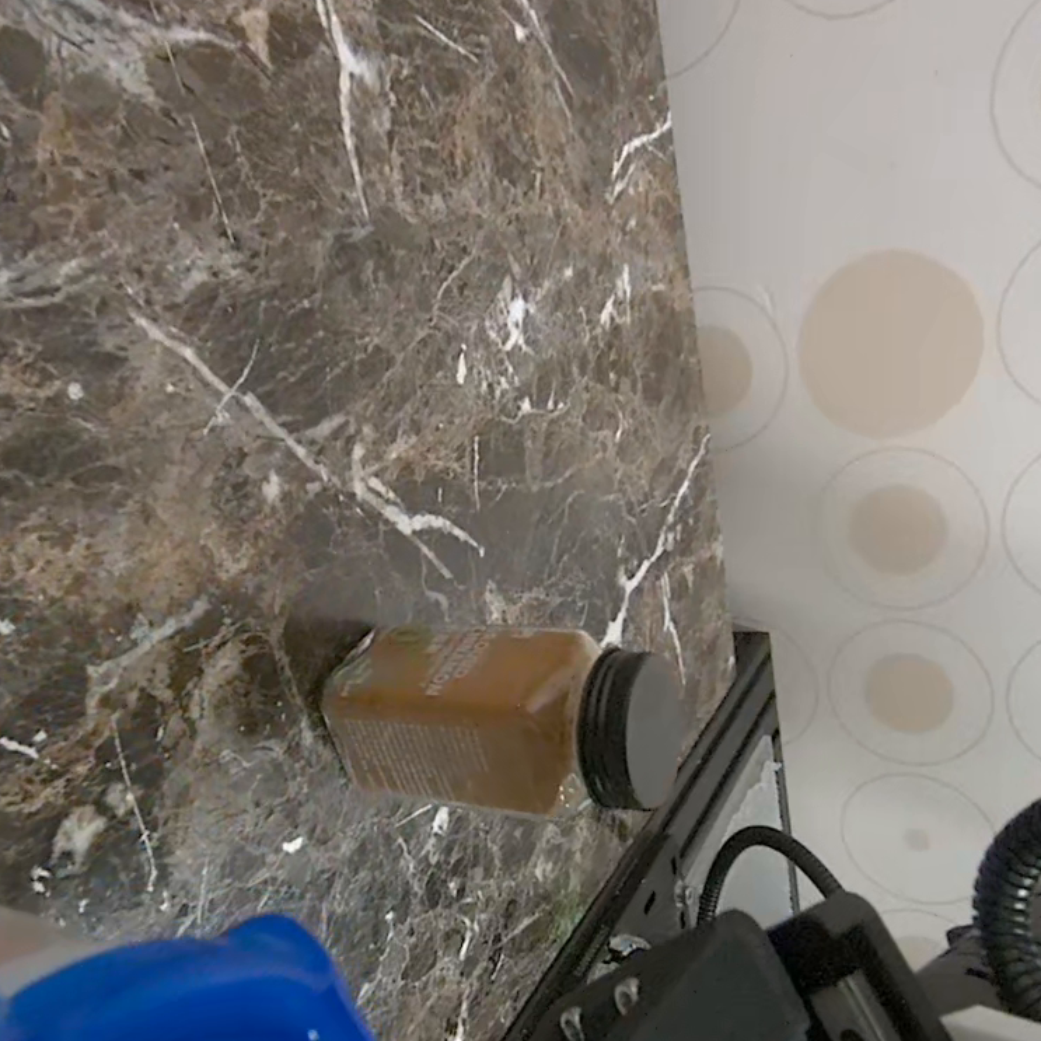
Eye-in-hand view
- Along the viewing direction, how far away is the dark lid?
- 250 mm.
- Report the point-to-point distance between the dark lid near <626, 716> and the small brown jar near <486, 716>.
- 41 mm.
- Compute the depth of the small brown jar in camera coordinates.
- 268 mm.
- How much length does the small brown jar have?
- 112 mm.
